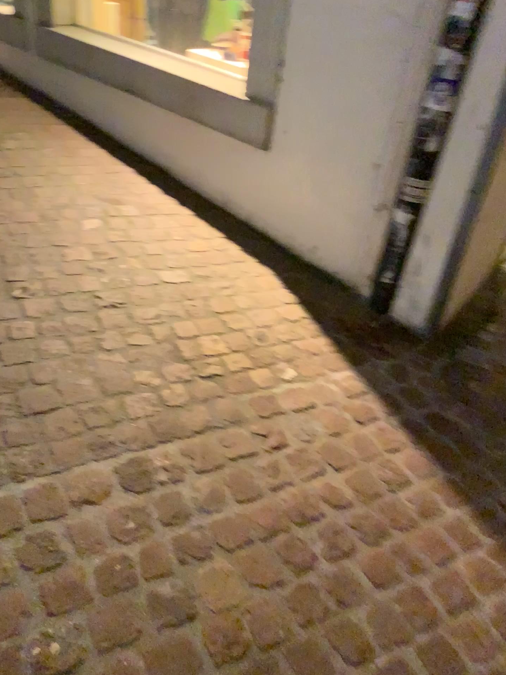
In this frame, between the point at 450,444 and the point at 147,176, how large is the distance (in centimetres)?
203

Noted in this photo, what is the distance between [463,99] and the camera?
71.8 inches

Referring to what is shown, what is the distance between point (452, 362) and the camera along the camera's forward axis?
2.19 m

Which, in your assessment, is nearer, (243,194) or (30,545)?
(30,545)

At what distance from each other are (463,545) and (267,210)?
1635 millimetres

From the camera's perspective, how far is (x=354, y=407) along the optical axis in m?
1.85

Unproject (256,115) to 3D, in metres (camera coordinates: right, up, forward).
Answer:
(0.02, 0.95, 2.40)

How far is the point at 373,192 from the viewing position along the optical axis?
2.16 meters

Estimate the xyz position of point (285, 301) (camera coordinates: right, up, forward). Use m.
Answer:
(0.13, 0.15, 2.28)

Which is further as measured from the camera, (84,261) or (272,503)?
(84,261)

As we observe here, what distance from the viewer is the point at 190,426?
1.64 meters

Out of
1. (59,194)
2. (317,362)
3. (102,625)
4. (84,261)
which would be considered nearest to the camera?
(102,625)

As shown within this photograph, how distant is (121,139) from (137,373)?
184 cm

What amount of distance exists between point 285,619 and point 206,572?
0.20 meters

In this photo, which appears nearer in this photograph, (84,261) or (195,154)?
(84,261)

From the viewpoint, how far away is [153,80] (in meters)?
2.76

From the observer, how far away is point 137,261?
2.30 m

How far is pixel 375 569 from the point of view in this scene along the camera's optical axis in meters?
1.37

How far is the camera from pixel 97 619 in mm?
1166

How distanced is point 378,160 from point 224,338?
0.89 meters

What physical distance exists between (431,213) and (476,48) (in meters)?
0.54

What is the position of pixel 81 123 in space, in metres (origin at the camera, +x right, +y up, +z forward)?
(-1.01, 1.27, 3.31)

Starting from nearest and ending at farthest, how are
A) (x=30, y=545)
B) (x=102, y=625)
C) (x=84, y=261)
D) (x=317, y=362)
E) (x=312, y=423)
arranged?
(x=102, y=625) → (x=30, y=545) → (x=312, y=423) → (x=317, y=362) → (x=84, y=261)
